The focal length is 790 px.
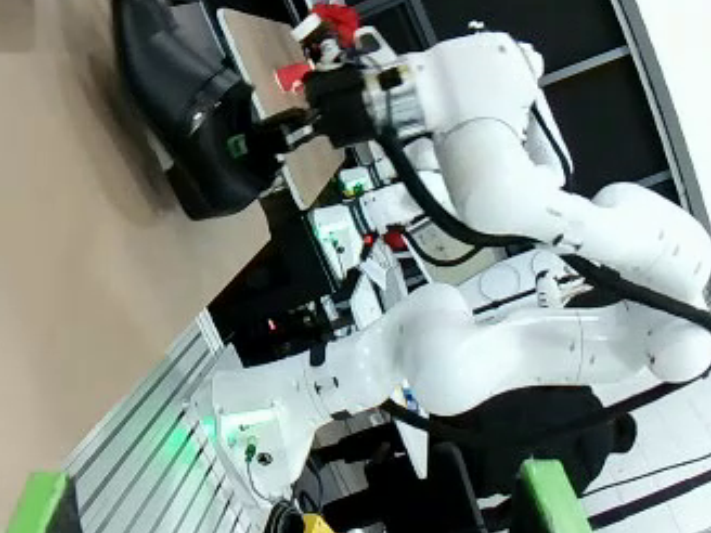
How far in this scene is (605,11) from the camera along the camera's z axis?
4160 mm

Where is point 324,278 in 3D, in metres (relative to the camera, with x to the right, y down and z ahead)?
(-0.083, 0.032, 2.091)

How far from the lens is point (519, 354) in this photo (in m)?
1.01

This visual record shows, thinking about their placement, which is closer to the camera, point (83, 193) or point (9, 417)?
point (9, 417)

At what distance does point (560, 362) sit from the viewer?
1003 mm

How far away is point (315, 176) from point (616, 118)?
8.566 feet

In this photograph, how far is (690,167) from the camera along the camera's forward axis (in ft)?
13.49

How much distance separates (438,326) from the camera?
1021mm

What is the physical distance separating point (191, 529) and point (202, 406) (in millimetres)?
195

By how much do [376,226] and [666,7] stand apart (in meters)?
2.59

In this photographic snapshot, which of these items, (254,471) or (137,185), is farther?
(254,471)

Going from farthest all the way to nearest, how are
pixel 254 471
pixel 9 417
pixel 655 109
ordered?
pixel 655 109
pixel 254 471
pixel 9 417

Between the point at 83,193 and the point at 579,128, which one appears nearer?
the point at 83,193

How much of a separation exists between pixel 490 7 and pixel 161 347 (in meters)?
3.99

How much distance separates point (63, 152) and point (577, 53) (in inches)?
159.46

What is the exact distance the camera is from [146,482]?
2.836 ft

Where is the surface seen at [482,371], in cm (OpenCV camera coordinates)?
(16.5, 13.6, 100.6)

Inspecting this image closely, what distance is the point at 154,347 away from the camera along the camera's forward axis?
72.5 centimetres

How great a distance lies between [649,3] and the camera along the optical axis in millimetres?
3891

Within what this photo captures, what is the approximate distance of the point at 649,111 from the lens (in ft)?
13.97

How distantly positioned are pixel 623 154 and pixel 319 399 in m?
3.74

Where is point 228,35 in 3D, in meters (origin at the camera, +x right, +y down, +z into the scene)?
(-0.324, -0.599, 1.959)

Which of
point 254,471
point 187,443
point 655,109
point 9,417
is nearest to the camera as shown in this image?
point 9,417
